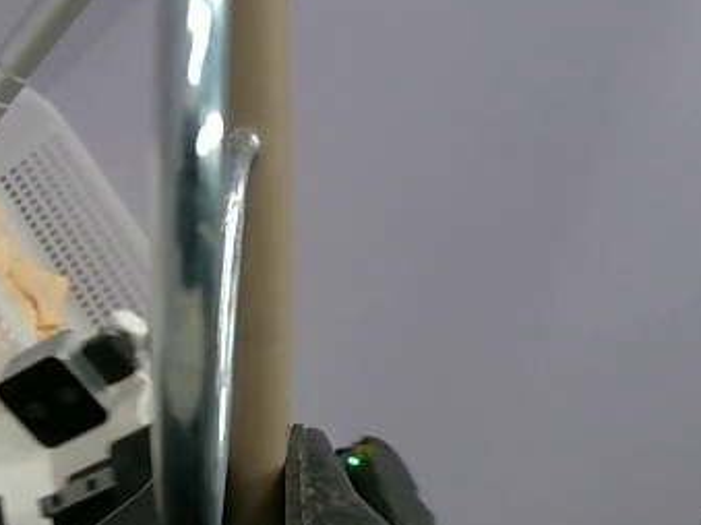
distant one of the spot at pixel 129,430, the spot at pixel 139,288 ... The spot at pixel 139,288
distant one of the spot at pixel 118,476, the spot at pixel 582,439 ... The spot at pixel 582,439
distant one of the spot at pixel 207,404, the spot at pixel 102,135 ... The spot at pixel 102,135
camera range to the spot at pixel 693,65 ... 71.7 centimetres
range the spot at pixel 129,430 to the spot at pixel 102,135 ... 62.4 centimetres
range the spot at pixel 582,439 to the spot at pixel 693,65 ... 33.5 centimetres
